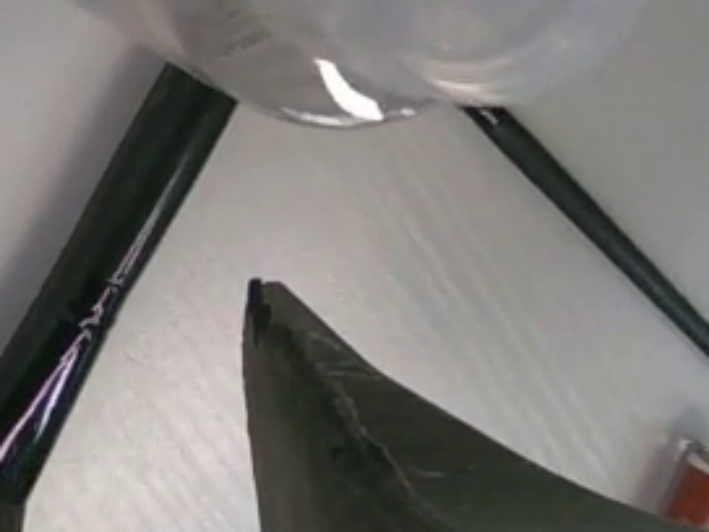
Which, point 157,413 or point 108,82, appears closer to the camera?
point 108,82

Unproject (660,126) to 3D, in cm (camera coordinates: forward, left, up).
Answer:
(23.7, -5.8, 2.8)

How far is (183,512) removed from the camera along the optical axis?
221 mm

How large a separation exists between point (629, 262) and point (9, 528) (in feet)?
0.437

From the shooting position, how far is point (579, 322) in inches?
9.67

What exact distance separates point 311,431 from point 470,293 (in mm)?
137

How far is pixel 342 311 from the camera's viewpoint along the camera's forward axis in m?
0.221

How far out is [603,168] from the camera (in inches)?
9.24

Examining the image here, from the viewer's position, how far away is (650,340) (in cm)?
25.5

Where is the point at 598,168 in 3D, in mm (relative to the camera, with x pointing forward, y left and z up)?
(234, -46, 20)

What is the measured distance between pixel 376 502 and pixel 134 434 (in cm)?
13.8

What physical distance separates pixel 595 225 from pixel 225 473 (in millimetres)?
88

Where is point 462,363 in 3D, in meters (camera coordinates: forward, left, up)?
(0.237, -0.020, -0.019)

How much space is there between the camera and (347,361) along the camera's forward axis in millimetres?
115

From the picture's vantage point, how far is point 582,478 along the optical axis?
0.260 metres

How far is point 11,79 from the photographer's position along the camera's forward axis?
0.178m

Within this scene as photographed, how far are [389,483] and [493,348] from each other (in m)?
0.157

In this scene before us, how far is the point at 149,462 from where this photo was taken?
214 millimetres

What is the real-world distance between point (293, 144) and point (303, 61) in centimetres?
11.7
